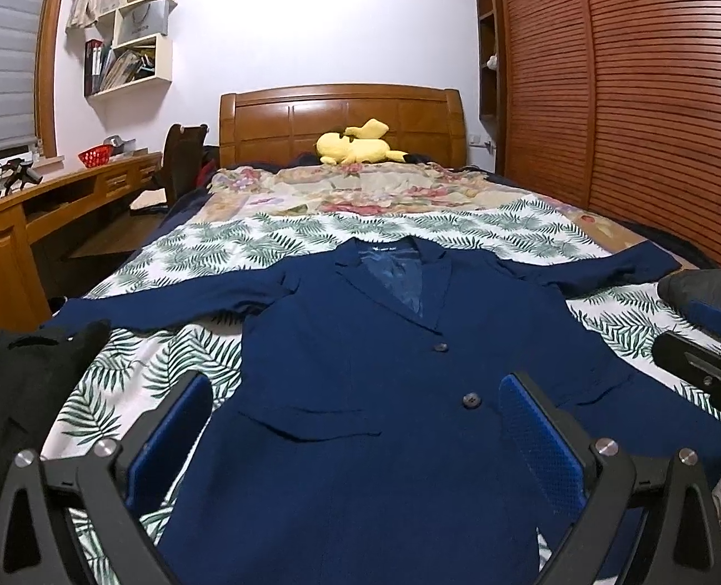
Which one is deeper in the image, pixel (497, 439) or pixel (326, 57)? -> It would be pixel (326, 57).
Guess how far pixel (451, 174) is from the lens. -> Its depth is about 167.2 cm.
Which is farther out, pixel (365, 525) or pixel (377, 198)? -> Pixel (377, 198) is the farther one.
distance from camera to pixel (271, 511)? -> 19.6 cm.
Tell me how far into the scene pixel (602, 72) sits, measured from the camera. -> The camera is 78.5 cm from pixel (602, 72).
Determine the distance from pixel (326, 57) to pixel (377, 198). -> Straight line: 114.1 cm.
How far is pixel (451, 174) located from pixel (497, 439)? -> 164.2 cm
